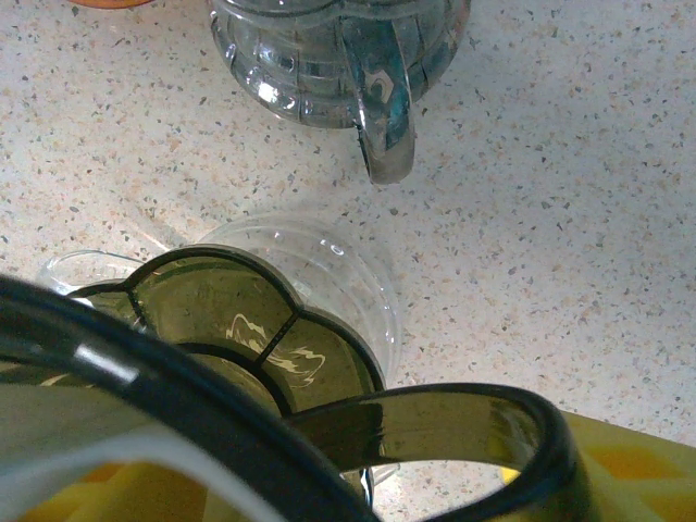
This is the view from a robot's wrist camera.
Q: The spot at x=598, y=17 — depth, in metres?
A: I'd estimate 0.192 metres.
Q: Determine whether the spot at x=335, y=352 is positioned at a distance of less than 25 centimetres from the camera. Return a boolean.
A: true
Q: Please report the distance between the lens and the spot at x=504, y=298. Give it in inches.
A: About 8.0 inches.
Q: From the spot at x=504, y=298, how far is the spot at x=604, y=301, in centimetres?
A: About 4.8 centimetres.
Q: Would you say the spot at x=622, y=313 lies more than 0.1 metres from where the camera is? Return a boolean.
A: true
